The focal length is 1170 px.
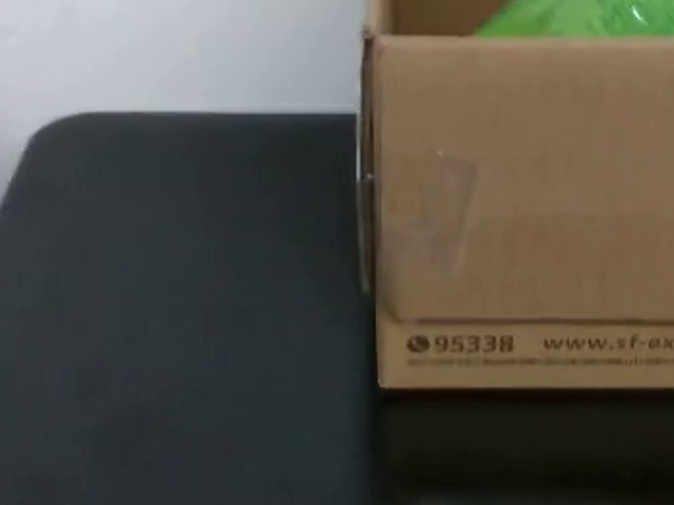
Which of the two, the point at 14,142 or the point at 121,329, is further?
the point at 14,142

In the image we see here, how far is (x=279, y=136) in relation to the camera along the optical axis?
1.881 ft

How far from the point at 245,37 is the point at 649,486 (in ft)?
1.009

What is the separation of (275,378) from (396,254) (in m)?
0.082

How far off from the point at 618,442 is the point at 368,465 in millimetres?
88

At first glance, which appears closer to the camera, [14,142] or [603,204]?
[603,204]

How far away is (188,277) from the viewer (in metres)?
0.485

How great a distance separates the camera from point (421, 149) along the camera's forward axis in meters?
0.356

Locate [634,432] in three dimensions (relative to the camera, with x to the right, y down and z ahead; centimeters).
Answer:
(10.4, 6.3, 40.2)

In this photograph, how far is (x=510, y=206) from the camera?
14.45 inches

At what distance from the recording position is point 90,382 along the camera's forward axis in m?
0.436

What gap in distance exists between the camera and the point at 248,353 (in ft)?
1.460

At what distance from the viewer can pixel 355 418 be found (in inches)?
16.29

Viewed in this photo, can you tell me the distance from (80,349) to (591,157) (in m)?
0.210

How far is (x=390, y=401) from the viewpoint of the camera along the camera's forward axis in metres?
0.420

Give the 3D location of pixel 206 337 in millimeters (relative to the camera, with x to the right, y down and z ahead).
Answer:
(-50, 33, 453)

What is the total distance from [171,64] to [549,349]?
0.892 ft

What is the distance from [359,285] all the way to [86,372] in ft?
0.370

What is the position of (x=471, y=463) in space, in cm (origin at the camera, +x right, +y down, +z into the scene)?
(4.6, 7.2, 39.4)

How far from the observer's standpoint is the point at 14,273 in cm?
49.2

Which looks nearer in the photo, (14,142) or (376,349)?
(376,349)
